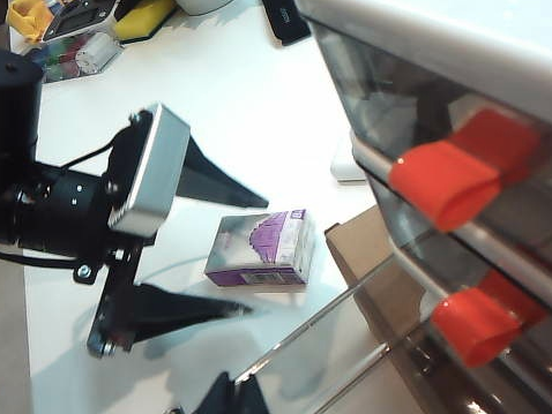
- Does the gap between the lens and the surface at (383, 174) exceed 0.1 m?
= yes
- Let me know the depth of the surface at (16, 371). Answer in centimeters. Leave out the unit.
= 159.8
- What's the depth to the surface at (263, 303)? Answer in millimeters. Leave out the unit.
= 384
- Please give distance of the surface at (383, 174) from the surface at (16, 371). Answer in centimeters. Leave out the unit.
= 173.4
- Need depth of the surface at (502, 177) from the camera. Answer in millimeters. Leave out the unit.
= 90
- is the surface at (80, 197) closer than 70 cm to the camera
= yes
